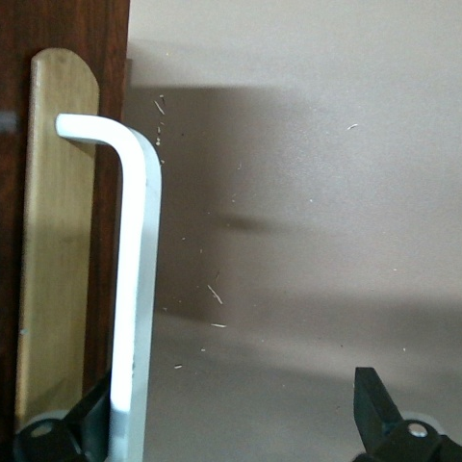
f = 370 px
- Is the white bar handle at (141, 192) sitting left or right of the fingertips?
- left
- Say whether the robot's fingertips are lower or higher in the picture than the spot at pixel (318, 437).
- higher
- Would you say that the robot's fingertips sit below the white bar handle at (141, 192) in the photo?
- yes
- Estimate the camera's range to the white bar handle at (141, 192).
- ~10.8 centimetres
